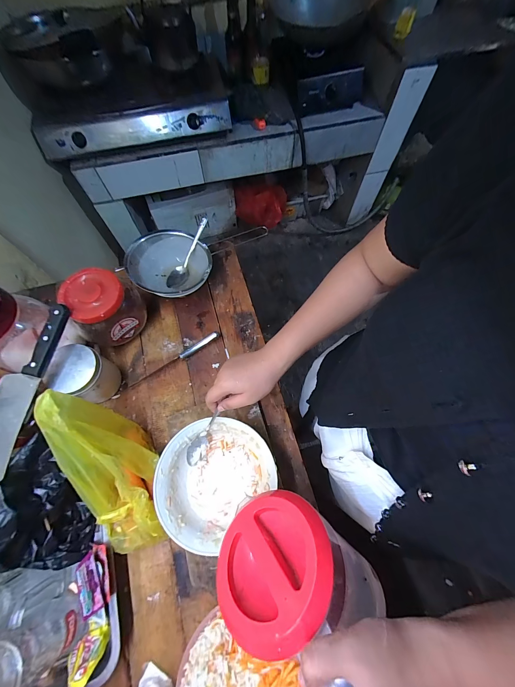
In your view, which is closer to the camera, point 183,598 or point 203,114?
point 183,598

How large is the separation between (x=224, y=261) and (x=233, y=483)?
48.2 cm

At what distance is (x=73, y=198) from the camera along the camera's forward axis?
1061 millimetres

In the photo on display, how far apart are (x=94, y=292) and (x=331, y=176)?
59.09 inches

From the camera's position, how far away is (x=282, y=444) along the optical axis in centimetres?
50.5

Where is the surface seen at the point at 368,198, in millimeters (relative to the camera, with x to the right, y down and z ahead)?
(628, -818, 1513)

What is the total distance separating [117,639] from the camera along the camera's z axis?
387mm

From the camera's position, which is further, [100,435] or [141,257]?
[141,257]

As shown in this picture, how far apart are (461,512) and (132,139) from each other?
1283 mm

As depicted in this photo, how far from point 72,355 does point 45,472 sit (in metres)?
0.185

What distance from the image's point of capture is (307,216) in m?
1.653

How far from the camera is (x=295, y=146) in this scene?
115.6 centimetres

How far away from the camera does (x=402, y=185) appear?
1520 mm

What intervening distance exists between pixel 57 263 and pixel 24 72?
0.604m

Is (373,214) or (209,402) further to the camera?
(373,214)

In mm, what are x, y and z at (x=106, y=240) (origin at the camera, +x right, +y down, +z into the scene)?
(-697, -476, 1237)

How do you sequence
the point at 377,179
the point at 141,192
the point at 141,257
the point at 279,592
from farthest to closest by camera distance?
the point at 377,179 → the point at 141,192 → the point at 141,257 → the point at 279,592

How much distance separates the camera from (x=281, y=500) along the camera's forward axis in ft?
0.972

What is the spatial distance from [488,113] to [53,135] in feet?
6.572

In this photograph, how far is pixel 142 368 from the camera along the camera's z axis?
22.10 inches

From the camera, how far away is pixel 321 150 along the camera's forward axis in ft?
3.841

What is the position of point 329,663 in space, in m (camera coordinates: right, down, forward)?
(0.051, 0.227, 0.191)

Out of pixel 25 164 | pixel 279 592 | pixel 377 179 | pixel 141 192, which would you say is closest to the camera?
pixel 279 592
